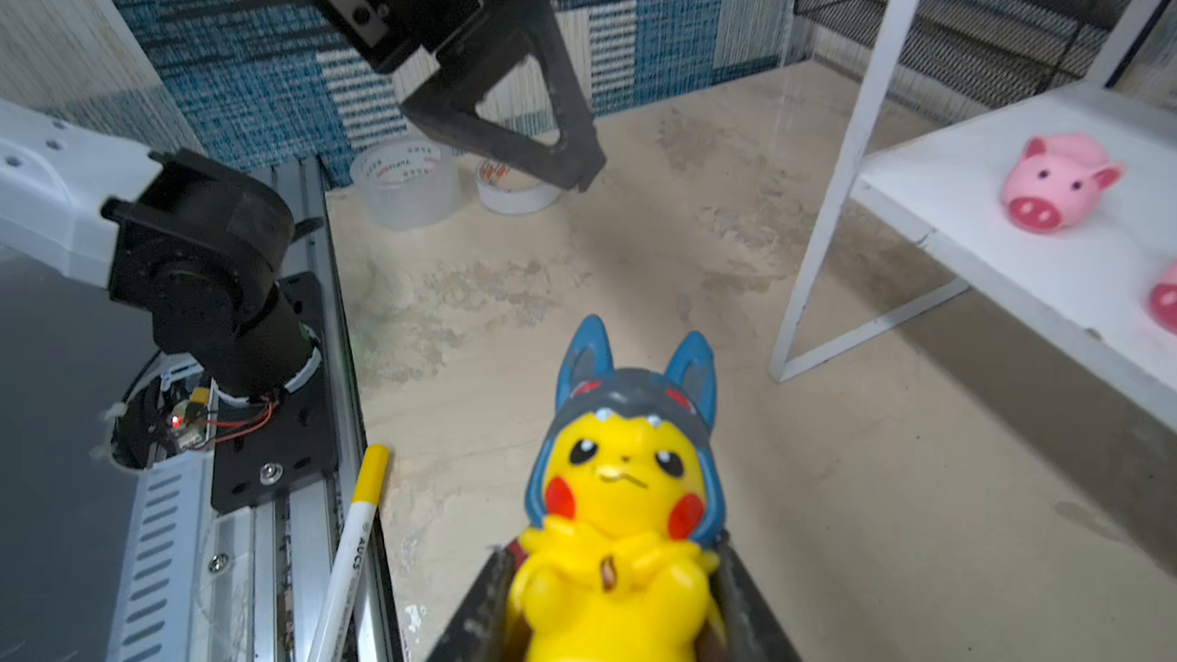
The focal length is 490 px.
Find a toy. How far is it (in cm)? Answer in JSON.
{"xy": [1064, 171], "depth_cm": 19.0}
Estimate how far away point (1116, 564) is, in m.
0.27
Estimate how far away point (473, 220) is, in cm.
49.5
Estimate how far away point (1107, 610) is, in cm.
25.5
